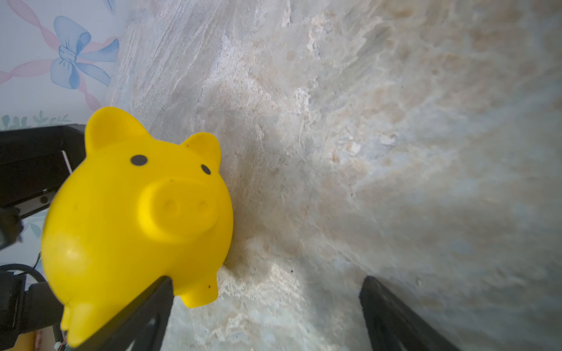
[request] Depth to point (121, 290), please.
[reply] 8.7 centimetres
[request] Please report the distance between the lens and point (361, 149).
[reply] 11.4 centimetres
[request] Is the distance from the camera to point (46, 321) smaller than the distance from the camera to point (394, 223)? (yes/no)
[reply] no
